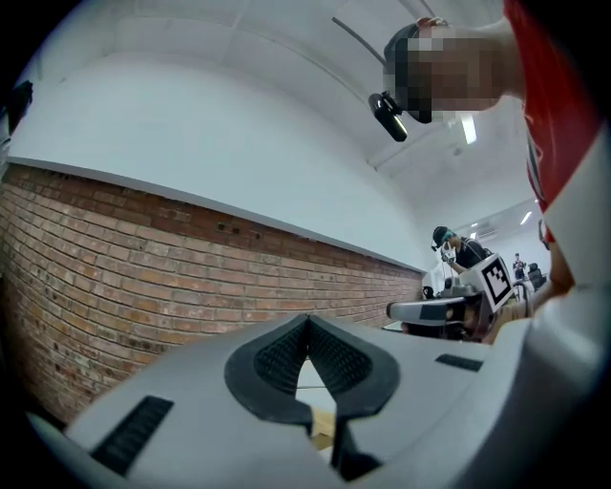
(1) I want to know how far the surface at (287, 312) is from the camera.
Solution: 29.8 in.
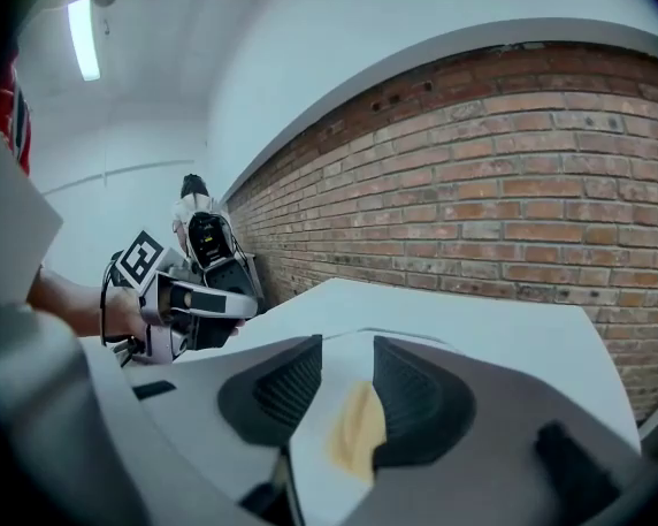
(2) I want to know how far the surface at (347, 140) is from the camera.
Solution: 24.6 in.
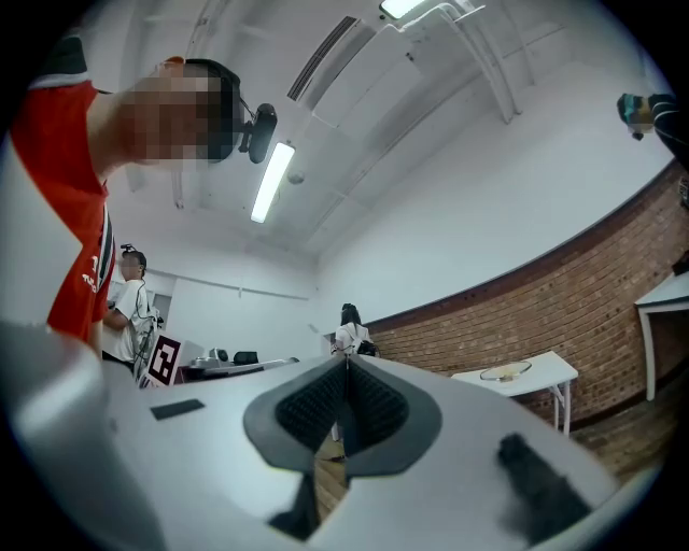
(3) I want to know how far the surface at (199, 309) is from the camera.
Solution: 76.5 in.
